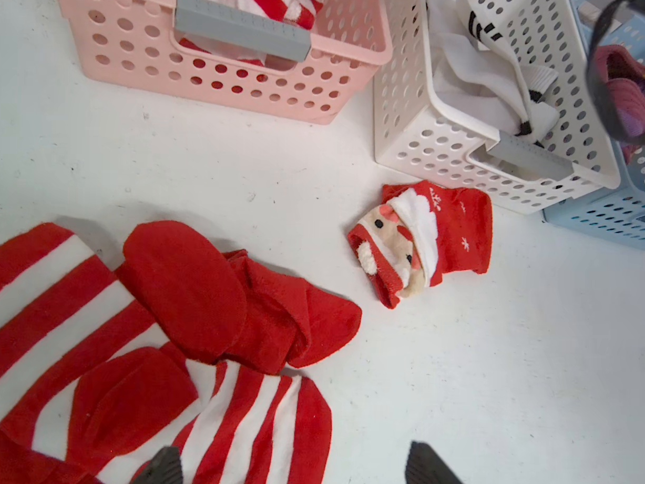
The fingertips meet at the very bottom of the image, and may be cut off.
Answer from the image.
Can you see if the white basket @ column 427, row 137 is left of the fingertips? Nope
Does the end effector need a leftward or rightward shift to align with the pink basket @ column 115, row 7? left
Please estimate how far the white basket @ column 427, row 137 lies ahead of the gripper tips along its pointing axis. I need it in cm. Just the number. 23.0
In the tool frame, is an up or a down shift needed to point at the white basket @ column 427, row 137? up
